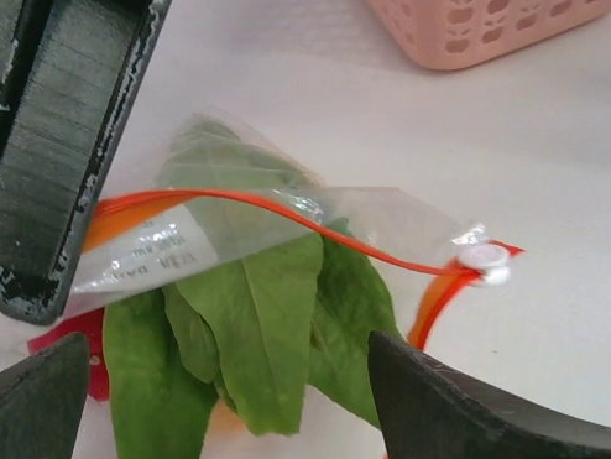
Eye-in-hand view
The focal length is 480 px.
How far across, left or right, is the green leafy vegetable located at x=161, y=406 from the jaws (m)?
left 0.025 m
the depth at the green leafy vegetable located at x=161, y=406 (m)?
roughly 0.179 m
